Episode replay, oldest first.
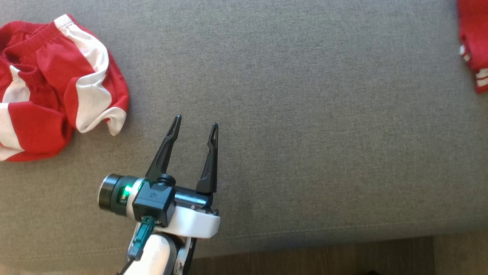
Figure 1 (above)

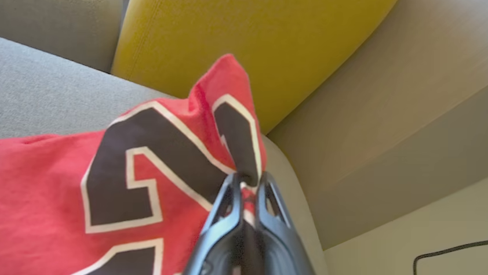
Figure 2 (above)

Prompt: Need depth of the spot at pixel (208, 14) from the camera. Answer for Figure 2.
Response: The camera is 40.4 cm from the spot at pixel (208, 14).

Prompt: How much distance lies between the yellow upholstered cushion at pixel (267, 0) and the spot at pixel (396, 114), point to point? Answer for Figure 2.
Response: I get 25.1 cm.

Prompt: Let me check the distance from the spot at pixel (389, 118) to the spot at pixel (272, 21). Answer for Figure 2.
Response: About 23.0 cm, straight-line.

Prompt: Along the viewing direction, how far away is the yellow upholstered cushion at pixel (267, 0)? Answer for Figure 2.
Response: I'd say 38.2 cm.

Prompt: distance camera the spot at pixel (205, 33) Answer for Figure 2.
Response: About 41.9 cm.

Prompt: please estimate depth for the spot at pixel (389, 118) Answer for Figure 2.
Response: 44.2 cm or so.

